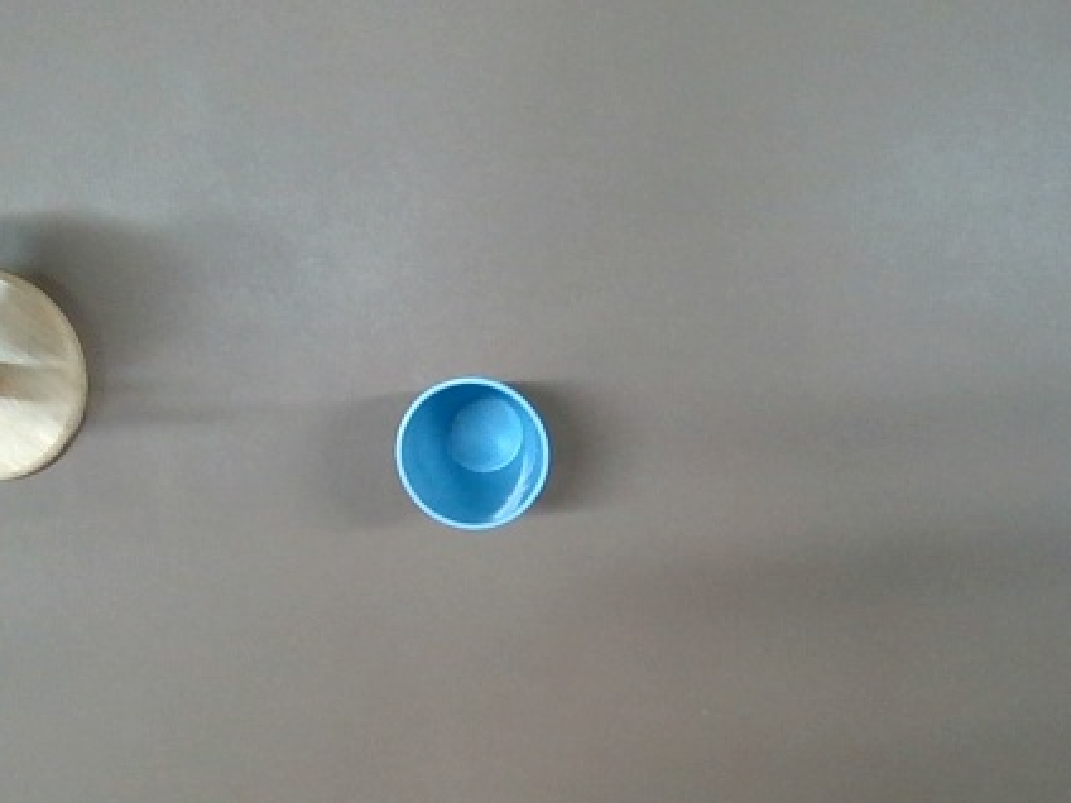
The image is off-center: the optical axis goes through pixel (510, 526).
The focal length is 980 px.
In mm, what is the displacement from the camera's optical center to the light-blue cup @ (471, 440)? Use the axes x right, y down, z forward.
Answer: (-24, -52, 600)
